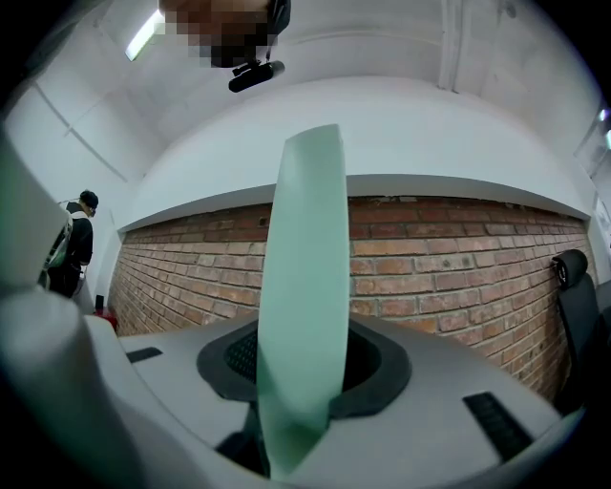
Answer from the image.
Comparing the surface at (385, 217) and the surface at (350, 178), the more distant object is the surface at (385, 217).
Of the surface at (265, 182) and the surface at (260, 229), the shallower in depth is the surface at (265, 182).
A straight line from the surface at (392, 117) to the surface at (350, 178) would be 42.5 cm long.
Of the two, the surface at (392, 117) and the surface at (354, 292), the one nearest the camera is the surface at (354, 292).
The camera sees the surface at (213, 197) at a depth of 49.7 cm.
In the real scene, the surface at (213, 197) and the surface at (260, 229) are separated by 23.0 cm, point to point.
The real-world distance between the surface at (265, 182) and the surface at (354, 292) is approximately 42.0 cm.
